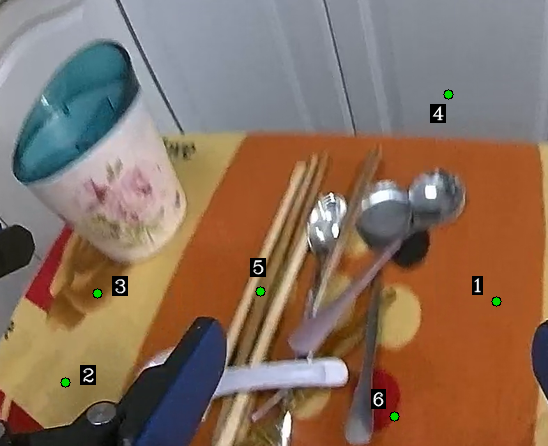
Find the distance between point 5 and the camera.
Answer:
11.2 inches
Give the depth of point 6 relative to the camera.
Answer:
8.1 inches
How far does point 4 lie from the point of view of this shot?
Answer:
25.9 inches
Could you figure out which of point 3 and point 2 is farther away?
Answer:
point 3
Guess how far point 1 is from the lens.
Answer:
8.8 inches
